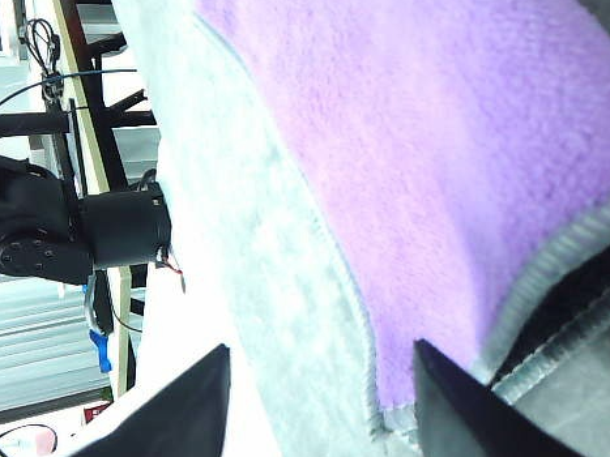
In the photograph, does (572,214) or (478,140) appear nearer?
(572,214)

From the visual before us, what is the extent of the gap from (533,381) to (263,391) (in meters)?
0.21

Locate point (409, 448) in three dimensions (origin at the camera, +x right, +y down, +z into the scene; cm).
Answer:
(3.3, 7.0, 19.0)

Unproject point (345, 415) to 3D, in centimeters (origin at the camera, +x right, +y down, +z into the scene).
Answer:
(1.6, 7.3, 23.0)

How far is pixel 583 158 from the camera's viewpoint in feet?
0.30

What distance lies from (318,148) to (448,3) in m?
0.09

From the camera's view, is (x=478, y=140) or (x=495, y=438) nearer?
(x=495, y=438)

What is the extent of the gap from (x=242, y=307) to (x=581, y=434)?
227mm

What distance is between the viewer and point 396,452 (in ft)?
0.65

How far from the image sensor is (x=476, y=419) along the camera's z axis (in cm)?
9.0

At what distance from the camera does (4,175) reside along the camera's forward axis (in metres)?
0.43

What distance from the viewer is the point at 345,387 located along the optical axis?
22.7 cm

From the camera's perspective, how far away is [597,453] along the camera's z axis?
0.398ft

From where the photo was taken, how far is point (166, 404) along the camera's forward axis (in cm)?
9.7

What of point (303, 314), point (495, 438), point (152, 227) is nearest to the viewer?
point (495, 438)

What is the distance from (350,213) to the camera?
0.19m

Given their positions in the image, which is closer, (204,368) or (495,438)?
(495,438)

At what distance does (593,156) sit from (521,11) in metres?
0.03

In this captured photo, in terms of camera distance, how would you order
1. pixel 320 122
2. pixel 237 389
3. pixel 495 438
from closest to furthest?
pixel 495 438 < pixel 320 122 < pixel 237 389

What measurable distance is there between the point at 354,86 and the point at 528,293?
0.10m

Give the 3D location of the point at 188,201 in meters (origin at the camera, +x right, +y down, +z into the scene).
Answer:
(-0.080, -0.019, 0.409)

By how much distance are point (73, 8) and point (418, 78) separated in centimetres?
123.5

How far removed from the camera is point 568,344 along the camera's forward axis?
0.392 feet
